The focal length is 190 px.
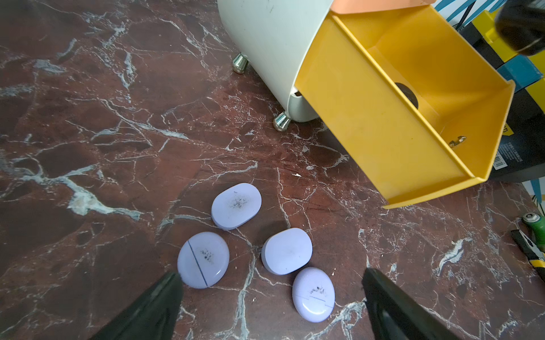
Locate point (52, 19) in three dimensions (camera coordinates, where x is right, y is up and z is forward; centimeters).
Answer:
(-30.9, 19.8, 26.8)

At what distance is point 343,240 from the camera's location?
268 mm

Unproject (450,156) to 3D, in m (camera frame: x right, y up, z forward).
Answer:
(0.129, 0.008, 0.137)

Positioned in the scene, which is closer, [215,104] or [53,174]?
[53,174]

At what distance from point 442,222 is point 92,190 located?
52.2cm

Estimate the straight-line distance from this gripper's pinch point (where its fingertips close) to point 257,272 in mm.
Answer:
138

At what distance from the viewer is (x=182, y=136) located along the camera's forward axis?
0.256 metres

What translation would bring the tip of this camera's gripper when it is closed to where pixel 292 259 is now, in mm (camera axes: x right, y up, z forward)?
(23, -44, 116)

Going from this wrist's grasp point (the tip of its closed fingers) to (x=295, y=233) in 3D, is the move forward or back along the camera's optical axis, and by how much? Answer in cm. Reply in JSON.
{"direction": "forward", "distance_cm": 12.9}

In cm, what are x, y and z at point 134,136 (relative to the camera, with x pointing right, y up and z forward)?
(-17.2, 3.8, 23.7)

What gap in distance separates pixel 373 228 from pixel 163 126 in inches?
13.07

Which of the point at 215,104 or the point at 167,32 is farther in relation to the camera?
the point at 167,32

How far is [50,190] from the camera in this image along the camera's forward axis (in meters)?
0.190

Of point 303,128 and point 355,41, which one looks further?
point 303,128

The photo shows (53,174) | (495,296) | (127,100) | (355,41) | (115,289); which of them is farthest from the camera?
(495,296)

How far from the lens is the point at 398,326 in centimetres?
7.2

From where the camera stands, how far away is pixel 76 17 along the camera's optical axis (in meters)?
0.281

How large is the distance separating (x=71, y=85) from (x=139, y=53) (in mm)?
97

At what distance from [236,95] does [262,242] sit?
0.221 meters

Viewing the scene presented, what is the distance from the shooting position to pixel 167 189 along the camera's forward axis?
0.735 feet

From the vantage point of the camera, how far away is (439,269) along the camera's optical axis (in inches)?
11.75

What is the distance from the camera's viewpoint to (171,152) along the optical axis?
0.799 ft

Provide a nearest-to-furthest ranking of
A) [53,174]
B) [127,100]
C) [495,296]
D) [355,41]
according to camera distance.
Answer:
[355,41] < [53,174] < [127,100] < [495,296]

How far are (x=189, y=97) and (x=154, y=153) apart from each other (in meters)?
0.099

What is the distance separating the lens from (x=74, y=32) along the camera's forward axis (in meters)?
0.270

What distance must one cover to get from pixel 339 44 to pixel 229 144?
0.177 m

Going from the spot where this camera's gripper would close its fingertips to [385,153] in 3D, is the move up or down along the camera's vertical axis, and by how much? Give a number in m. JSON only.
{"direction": "up", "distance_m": 0.063}
